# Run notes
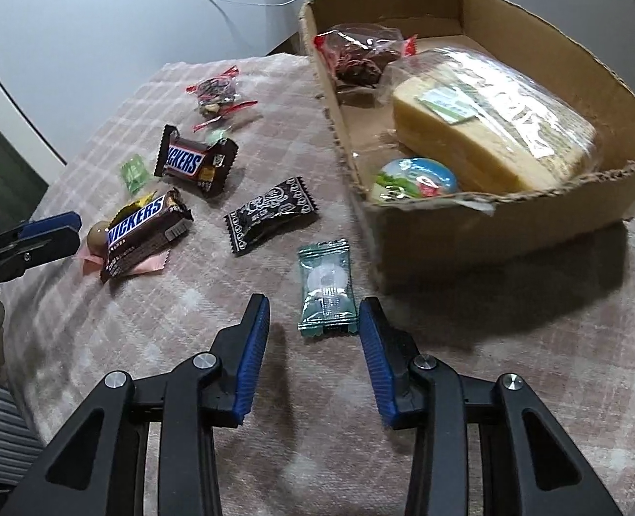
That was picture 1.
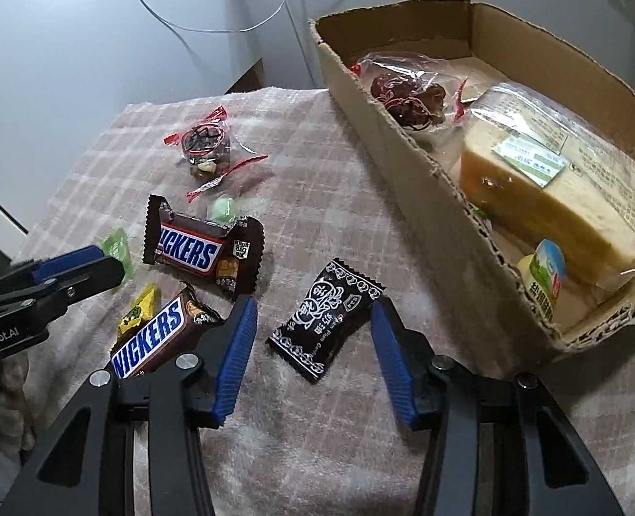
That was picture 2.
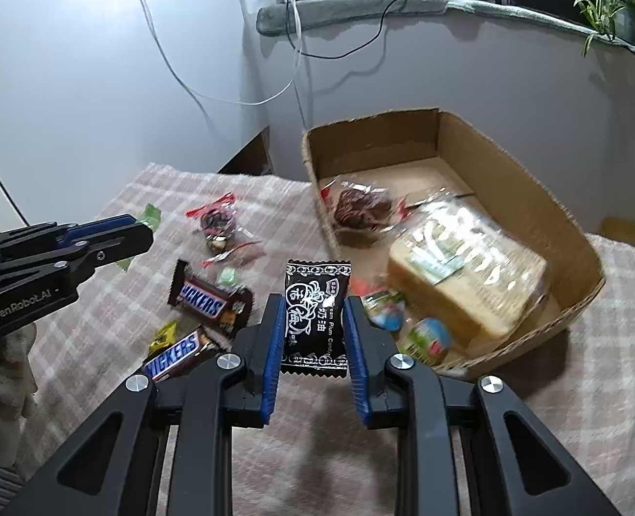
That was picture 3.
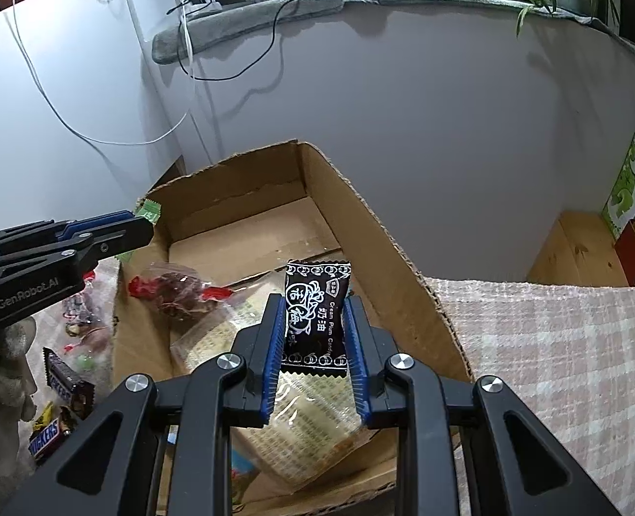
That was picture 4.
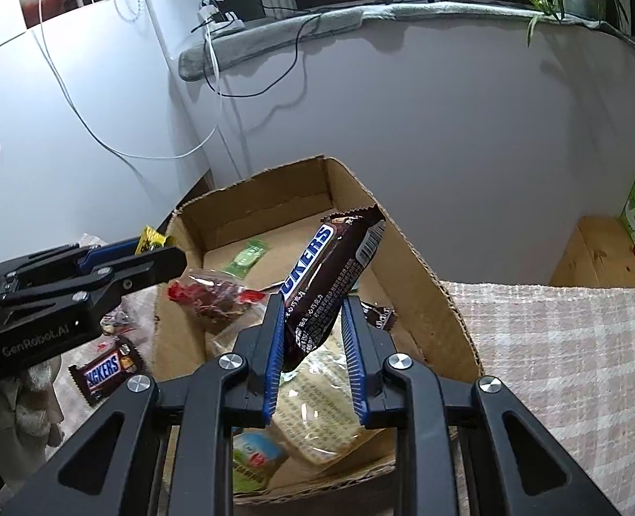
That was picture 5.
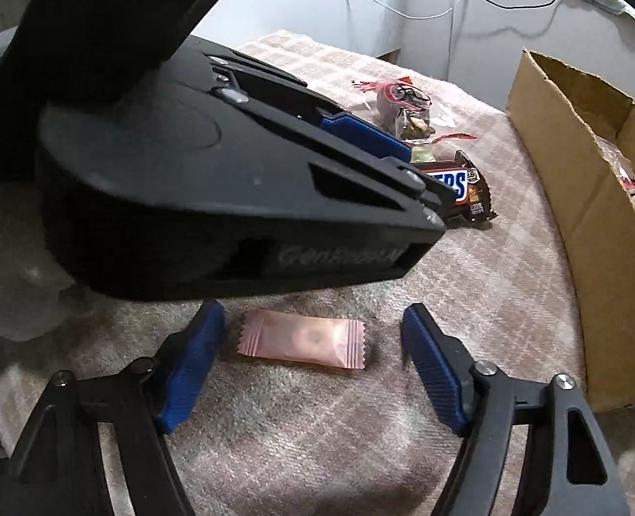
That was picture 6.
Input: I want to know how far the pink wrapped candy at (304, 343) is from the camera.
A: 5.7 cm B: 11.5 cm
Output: B
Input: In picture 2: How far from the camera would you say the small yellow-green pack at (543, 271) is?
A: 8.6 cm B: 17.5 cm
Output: A
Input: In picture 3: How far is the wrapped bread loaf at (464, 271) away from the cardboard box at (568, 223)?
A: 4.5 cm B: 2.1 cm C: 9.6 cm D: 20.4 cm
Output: C
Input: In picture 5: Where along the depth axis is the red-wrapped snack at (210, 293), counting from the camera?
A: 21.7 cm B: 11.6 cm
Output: A
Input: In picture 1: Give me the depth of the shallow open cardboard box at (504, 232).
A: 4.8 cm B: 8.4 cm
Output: B
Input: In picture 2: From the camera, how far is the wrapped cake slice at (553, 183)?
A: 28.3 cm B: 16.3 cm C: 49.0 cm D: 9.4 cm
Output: D
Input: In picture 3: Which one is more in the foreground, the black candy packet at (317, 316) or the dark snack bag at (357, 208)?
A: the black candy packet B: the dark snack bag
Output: A
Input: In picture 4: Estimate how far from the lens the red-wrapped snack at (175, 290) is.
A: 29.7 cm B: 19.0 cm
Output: B
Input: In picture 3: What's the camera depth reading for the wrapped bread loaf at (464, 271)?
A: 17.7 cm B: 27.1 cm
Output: A
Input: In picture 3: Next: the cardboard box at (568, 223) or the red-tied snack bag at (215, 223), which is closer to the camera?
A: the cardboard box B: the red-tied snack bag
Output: A
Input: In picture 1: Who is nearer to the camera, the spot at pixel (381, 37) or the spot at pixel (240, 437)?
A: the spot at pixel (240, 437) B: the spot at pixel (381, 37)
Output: A
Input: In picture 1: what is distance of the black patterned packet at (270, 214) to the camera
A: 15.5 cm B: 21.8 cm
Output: A
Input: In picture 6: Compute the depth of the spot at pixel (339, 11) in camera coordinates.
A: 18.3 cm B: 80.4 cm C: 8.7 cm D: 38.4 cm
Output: D
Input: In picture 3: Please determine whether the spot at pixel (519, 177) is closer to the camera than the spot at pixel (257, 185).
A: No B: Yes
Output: B
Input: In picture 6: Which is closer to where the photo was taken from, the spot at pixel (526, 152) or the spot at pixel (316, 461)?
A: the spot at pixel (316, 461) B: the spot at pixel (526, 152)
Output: A
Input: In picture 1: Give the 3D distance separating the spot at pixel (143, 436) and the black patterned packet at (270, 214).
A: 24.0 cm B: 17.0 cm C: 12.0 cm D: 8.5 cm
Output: C
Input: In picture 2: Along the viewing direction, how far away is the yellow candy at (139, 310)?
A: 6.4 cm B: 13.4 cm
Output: B
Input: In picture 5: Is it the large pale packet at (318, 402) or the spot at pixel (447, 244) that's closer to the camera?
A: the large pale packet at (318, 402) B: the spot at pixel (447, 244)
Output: A
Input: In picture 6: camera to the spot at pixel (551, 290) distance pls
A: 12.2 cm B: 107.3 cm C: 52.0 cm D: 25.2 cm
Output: A
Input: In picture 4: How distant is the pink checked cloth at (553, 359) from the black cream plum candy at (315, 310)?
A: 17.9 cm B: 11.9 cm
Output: A
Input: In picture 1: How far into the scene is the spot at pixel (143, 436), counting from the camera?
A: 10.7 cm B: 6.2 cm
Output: B
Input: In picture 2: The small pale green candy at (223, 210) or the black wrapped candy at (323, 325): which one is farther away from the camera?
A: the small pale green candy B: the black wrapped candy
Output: A
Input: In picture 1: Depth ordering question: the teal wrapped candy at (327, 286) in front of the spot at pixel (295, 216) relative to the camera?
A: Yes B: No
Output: A
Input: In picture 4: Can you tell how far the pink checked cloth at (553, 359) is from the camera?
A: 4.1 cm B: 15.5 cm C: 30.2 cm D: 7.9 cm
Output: B
